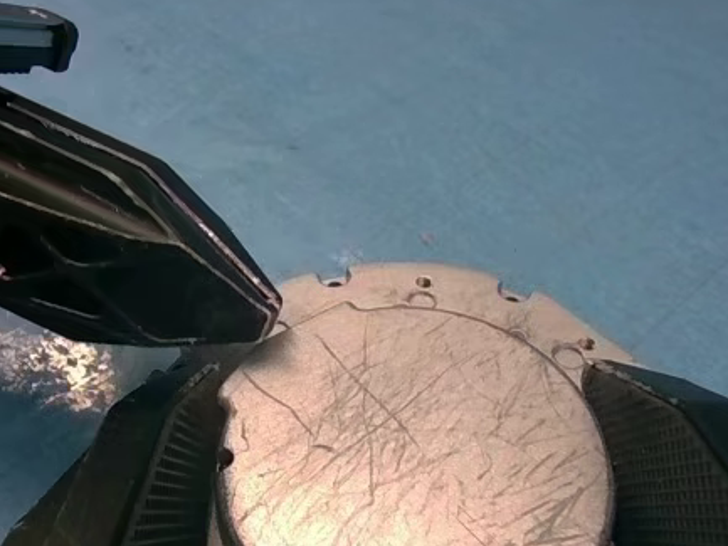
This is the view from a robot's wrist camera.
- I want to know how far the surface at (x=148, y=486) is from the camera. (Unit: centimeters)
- 6.7 centimeters.
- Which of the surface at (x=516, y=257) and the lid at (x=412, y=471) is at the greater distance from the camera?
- The surface at (x=516, y=257).
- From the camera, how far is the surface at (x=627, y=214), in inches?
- 7.9 inches.
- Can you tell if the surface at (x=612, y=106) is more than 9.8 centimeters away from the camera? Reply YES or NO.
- YES.
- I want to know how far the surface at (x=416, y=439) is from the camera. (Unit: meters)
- 0.092 meters.
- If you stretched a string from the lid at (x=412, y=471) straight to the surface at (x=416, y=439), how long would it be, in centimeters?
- 0.5 centimeters.
